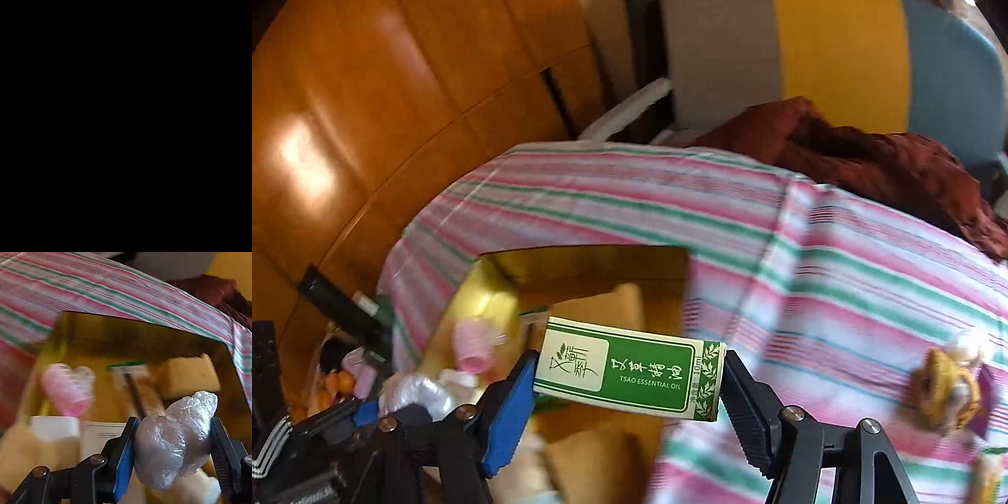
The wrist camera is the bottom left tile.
<question>Order the gold tray seen at (x=101, y=328) and the stick seen at (x=133, y=387) by distance to the camera: which is closest?</question>
<answer>stick</answer>
<question>Order the yellow sponge seen at (x=189, y=378) and the spot at pixel (x=26, y=274) by distance to the camera: which is closest?</question>
<answer>yellow sponge seen at (x=189, y=378)</answer>
<question>Order the pink hair roller seen at (x=67, y=391) and the spot at pixel (x=191, y=304) by distance to the camera: which is closest?</question>
<answer>pink hair roller seen at (x=67, y=391)</answer>
